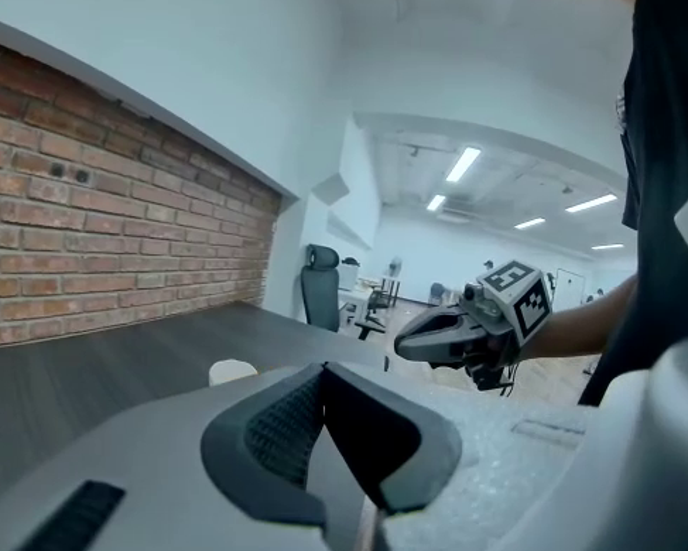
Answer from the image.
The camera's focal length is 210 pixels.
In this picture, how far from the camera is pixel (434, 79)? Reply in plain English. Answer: The range from the camera to pixel (434, 79) is 1.163 m.
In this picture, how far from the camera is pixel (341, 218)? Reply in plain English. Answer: The range from the camera to pixel (341, 218) is 2.322 m.
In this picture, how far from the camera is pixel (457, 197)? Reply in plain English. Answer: The range from the camera to pixel (457, 197) is 4.945 m.
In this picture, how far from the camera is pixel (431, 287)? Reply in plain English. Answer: The range from the camera to pixel (431, 287) is 5.216 m.
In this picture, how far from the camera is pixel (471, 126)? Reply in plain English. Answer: The range from the camera to pixel (471, 126) is 1.197 m.
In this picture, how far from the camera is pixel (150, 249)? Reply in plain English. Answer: The range from the camera to pixel (150, 249) is 0.556 m.
